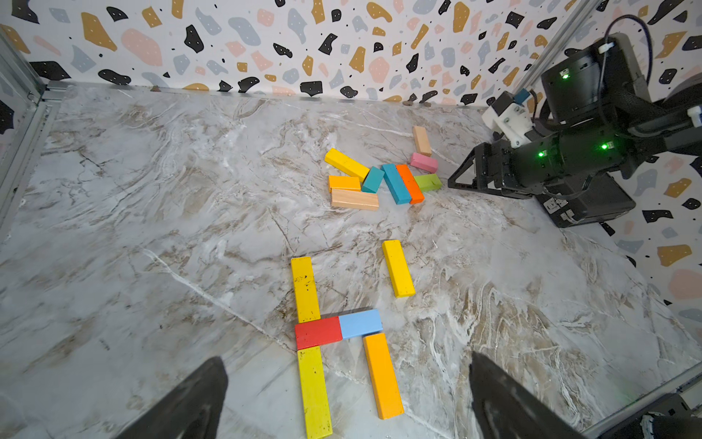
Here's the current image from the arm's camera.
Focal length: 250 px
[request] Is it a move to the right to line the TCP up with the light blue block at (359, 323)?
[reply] Yep
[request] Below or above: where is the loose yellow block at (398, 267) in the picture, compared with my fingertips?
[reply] Above
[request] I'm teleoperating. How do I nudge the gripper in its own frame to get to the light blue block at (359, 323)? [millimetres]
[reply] Right 19 mm, then down 178 mm, then forward 188 mm
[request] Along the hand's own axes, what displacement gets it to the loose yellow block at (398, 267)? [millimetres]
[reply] Right 85 mm, then down 148 mm, then forward 269 mm
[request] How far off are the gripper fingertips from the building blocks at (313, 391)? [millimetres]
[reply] 241 mm
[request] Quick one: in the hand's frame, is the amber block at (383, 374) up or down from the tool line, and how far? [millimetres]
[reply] Down 213 mm
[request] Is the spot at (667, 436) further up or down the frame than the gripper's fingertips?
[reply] Down
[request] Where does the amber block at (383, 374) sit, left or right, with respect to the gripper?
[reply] Right
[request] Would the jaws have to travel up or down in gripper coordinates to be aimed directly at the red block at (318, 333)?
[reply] Down
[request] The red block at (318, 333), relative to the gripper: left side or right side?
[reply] Left
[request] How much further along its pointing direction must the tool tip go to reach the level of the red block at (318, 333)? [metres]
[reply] 0.170 m
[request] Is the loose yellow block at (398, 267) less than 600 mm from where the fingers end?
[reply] Yep
